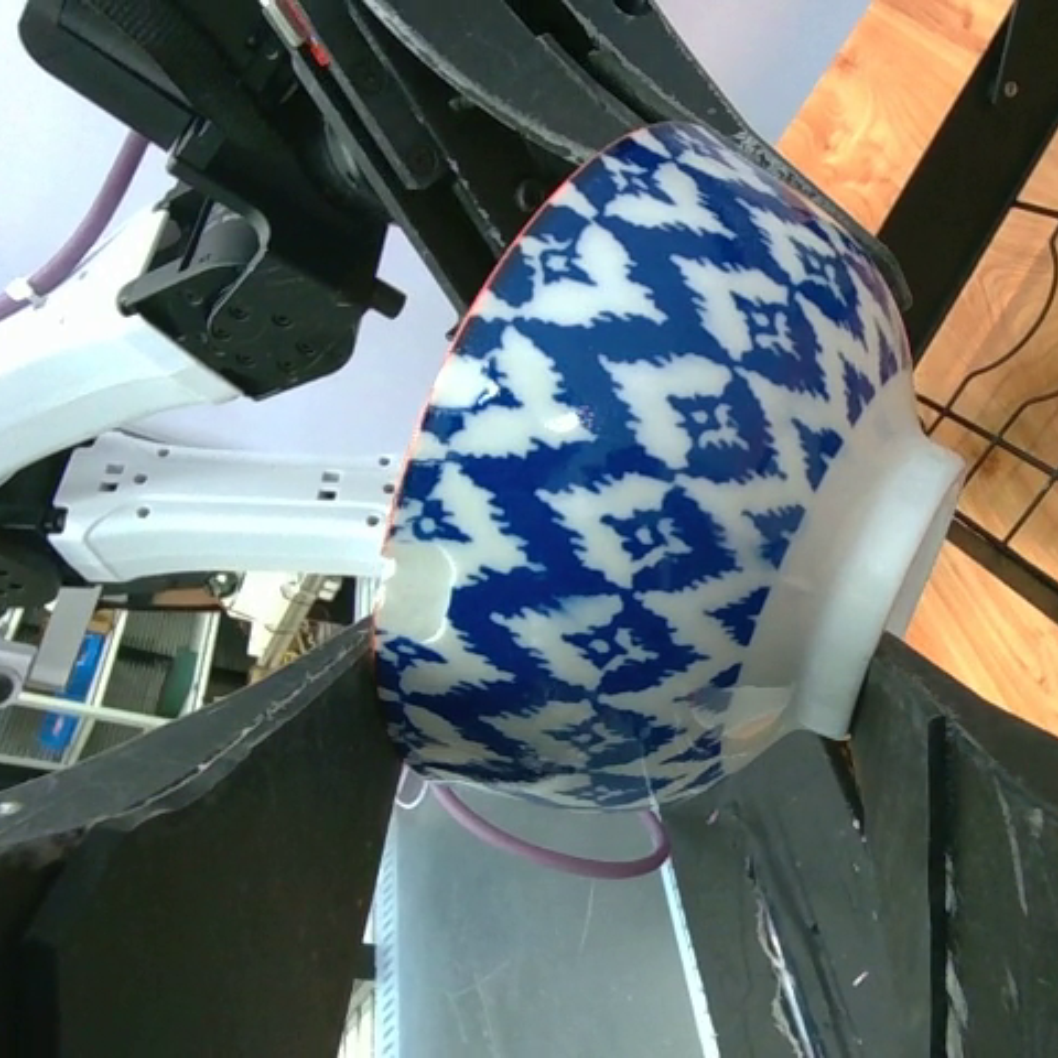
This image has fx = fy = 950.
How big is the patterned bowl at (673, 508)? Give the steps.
Physical size ≈ 8.8 cm
Edges: (559, 803), (790, 193)
Size in pixels = √((790 - 559)² + (803 - 193)²) = 652 px
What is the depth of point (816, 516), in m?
0.116
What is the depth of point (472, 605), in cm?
11.0
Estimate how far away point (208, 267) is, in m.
0.301
